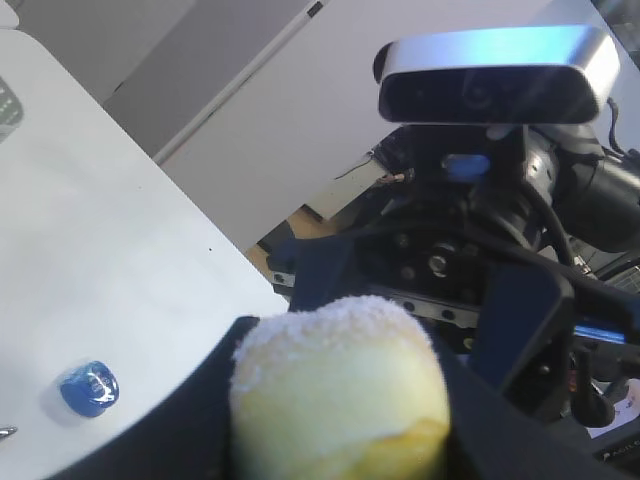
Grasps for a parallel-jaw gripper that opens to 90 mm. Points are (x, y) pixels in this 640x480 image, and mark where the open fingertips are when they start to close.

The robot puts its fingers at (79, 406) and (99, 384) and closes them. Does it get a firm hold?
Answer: No

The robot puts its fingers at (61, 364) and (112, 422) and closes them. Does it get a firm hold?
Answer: Yes

